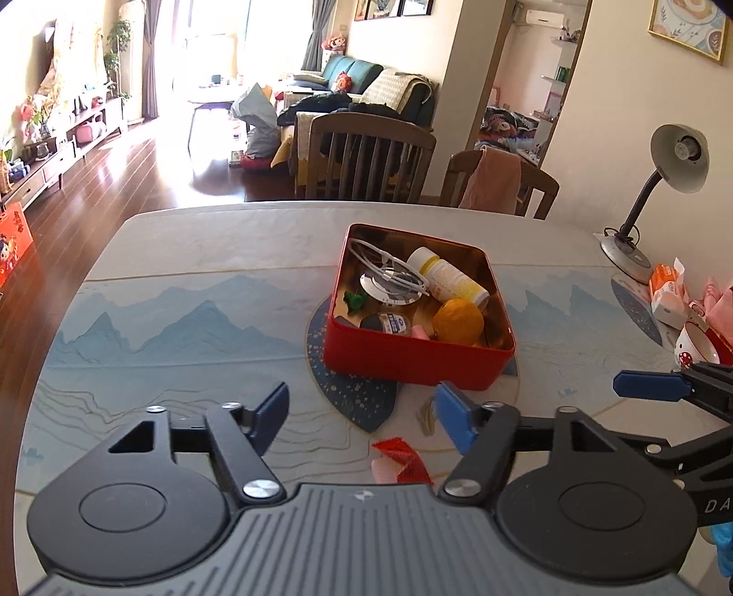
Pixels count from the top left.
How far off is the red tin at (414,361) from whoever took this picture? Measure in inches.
Around 12.2 in
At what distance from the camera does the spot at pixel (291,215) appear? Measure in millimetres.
Around 529 mm
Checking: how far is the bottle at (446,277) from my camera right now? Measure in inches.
Around 15.4 in
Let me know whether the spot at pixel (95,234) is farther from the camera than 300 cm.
No
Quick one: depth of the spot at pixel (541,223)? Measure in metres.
Around 0.701 m
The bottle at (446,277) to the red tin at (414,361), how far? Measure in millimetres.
Around 126 mm
